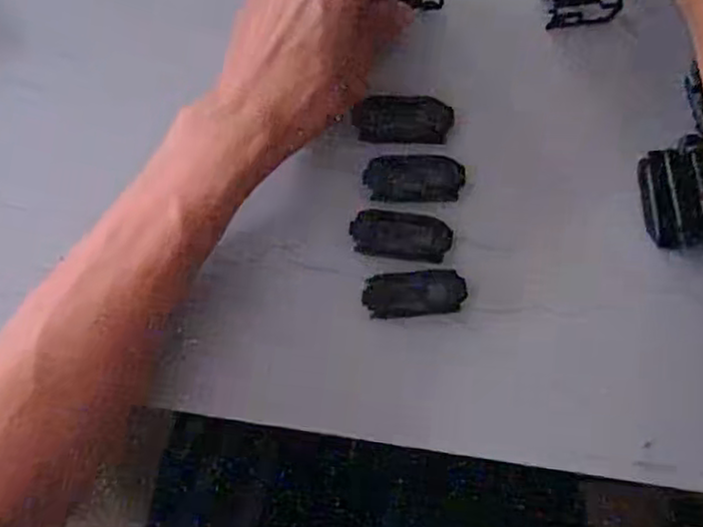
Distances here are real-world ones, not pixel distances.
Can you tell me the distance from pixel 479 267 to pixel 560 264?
1.72 inches

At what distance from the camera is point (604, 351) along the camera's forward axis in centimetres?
36.4

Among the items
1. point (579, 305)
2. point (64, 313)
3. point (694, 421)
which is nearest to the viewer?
point (64, 313)

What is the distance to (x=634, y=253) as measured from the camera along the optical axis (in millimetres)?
363

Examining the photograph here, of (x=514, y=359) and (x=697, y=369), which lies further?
(x=514, y=359)

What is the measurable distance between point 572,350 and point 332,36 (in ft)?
0.676

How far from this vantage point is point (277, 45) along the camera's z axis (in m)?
0.298

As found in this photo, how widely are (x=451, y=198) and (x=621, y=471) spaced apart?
0.164m

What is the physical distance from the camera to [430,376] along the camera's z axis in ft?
1.268

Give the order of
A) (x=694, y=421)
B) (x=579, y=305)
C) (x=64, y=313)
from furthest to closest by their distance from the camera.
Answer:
(x=579, y=305) > (x=694, y=421) > (x=64, y=313)

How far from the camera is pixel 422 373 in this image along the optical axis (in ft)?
1.268

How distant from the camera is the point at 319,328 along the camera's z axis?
37.5cm

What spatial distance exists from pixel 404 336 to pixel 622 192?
140 millimetres

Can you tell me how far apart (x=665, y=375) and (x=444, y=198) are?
5.57 inches

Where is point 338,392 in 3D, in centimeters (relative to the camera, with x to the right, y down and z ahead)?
(-0.7, 7.0, 37.6)

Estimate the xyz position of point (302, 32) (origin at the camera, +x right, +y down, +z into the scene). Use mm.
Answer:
(-21, -98, 295)

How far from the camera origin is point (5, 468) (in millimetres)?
260

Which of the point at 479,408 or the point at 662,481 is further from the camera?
the point at 479,408

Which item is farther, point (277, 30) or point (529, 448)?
point (529, 448)

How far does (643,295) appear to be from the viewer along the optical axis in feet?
1.170

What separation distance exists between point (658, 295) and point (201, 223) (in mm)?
230

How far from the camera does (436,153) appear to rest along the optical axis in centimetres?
35.4

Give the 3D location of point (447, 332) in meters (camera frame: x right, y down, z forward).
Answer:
(0.054, 0.039, 0.387)
